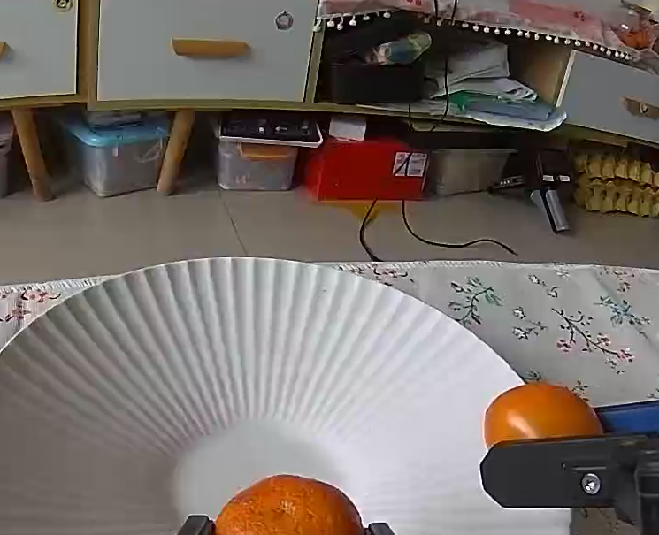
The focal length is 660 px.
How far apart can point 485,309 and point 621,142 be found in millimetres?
1233

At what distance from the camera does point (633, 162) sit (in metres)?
1.505

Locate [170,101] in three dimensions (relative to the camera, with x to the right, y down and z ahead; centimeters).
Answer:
(-26.2, -28.7, 106.9)

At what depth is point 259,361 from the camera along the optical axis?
27.5cm

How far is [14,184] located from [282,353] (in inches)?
40.17

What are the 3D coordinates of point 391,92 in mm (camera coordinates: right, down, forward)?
(114, -322, 1175)

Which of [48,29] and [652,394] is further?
[48,29]

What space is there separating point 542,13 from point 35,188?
1030 mm

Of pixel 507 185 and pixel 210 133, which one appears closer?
pixel 210 133

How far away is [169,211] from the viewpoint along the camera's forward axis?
1.138 m

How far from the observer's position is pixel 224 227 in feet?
3.666

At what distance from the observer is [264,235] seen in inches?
43.90

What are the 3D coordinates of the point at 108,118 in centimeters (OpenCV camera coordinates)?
(-38.9, -27.7, 112.1)

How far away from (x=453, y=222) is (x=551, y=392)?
1.116m

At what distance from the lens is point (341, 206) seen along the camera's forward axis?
4.102ft

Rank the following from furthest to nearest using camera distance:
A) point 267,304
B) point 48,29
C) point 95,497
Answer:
point 48,29
point 267,304
point 95,497

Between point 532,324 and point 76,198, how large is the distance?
0.954m

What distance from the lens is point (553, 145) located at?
4.539 feet

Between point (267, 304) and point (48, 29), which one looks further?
point (48, 29)

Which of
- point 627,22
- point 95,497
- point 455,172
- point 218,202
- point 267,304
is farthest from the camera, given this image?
point 627,22

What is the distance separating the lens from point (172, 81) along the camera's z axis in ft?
3.453

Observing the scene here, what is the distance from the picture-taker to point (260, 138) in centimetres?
116.7

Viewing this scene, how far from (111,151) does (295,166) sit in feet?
1.206
